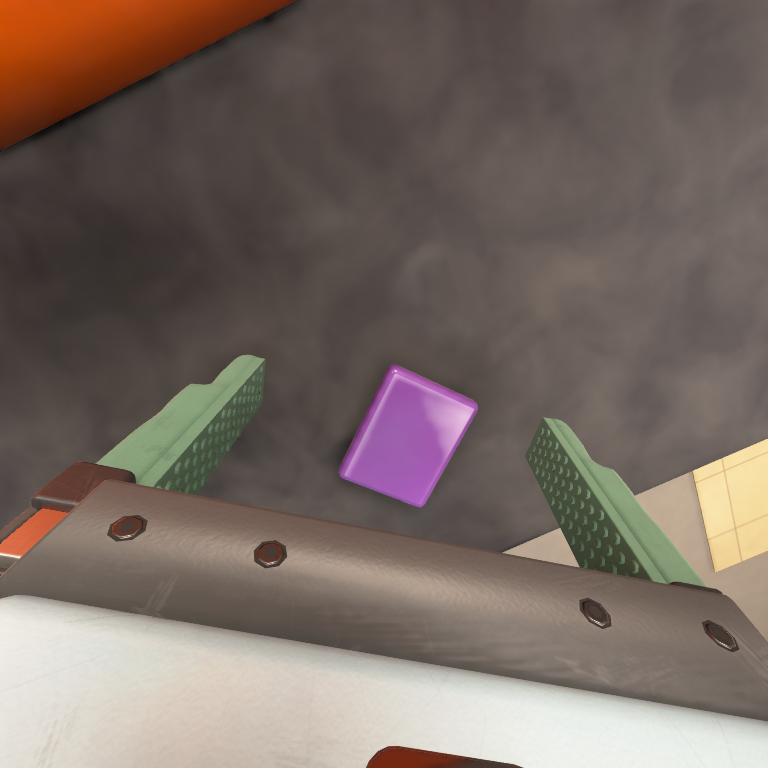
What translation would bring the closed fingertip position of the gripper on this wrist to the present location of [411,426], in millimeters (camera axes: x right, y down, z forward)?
(6, 10, 26)

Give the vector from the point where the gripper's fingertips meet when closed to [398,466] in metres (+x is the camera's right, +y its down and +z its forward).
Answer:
(0.000, 0.030, 0.031)

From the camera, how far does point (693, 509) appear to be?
1.14 metres

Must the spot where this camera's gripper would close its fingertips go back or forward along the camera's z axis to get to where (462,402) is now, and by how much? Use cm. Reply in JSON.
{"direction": "forward", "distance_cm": 2.5}

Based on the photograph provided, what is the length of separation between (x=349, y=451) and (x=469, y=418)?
2.34 inches

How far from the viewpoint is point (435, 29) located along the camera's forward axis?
0.476 feet

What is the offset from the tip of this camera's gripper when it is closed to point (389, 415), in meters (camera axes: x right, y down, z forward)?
(-0.004, 0.004, 0.024)

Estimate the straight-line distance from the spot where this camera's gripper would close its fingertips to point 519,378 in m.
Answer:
0.07

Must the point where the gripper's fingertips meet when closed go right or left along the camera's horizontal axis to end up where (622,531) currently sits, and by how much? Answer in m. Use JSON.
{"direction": "right", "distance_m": 0.055}

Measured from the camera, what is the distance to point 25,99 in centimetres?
12.3

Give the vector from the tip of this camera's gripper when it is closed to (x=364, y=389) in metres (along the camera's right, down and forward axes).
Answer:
(-0.016, -0.008, 0.030)

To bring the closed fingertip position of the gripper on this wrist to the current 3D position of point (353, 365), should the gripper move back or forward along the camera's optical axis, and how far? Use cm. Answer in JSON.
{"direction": "forward", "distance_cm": 2.6}

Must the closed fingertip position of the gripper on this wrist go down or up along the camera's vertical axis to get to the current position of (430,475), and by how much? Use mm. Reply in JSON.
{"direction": "down", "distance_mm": 35}

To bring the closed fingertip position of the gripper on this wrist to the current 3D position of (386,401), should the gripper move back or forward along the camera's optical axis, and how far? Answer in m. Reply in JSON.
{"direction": "forward", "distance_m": 0.022}

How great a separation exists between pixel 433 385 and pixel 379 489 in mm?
58

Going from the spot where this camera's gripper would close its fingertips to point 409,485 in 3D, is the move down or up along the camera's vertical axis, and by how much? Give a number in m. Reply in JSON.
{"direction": "down", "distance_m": 0.040}

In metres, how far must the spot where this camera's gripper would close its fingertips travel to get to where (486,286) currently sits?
0.07

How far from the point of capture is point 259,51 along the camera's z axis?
142 mm

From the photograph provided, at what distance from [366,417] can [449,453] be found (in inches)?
1.75

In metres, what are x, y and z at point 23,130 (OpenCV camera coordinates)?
(-0.129, -0.091, 0.136)
